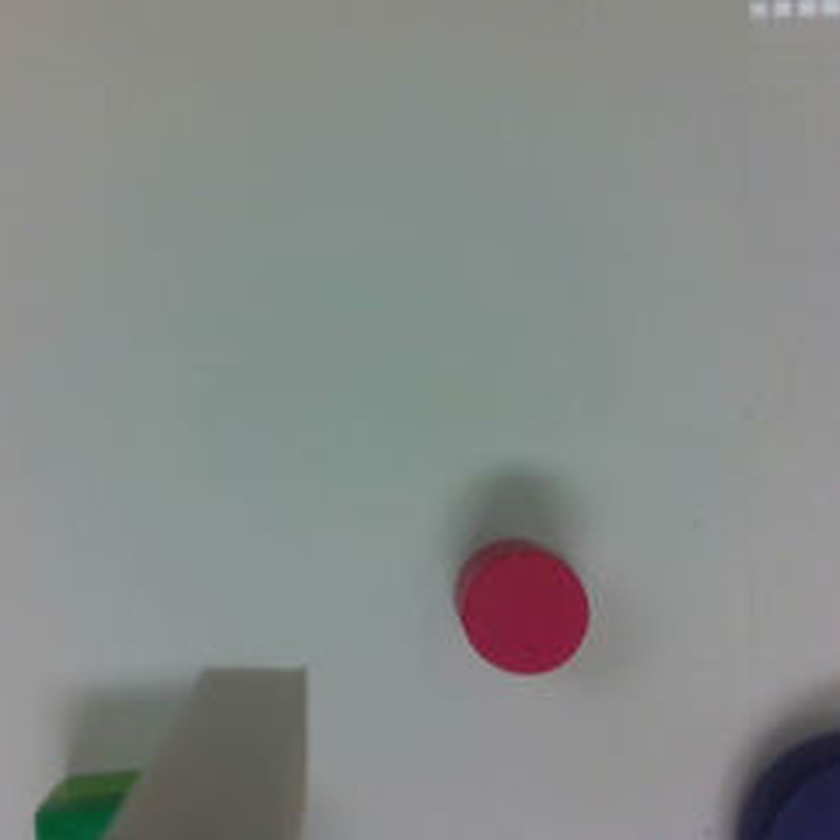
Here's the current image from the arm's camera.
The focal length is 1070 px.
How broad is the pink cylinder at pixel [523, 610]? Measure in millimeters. about 35 mm
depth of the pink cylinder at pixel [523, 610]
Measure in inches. about 11.6 in
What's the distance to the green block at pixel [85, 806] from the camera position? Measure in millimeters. about 298 mm
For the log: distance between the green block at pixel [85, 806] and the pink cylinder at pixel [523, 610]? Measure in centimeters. about 13.2 cm
